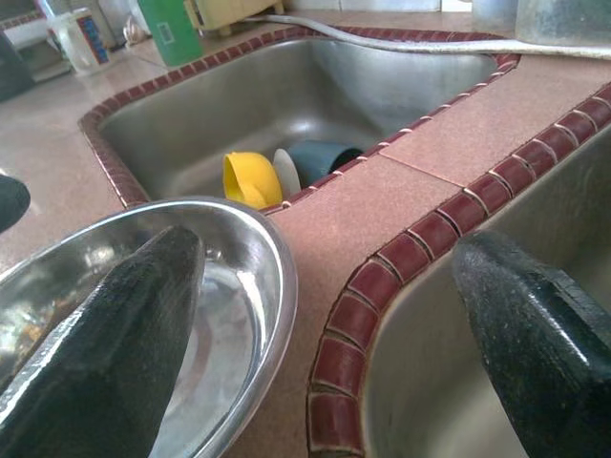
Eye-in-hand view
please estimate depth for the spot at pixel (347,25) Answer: approximately 0.52 metres
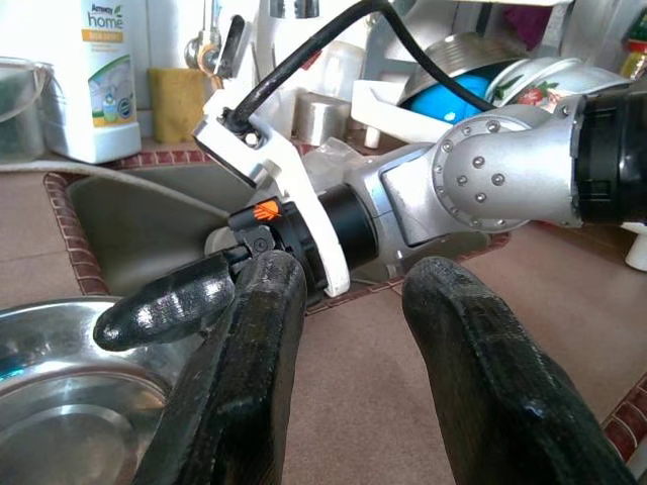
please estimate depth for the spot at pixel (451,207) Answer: approximately 0.20 metres
